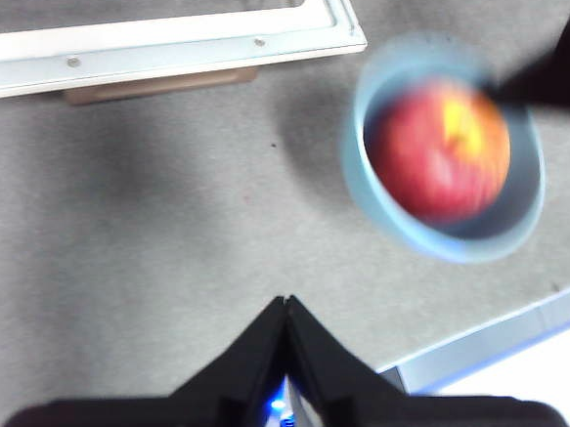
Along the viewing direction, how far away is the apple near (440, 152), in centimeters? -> 27.1
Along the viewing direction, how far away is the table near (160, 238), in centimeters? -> 30.0
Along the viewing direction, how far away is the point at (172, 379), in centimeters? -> 27.8
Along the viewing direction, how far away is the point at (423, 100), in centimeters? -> 27.8
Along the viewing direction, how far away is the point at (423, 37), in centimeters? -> 42.3
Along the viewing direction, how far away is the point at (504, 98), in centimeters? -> 27.0
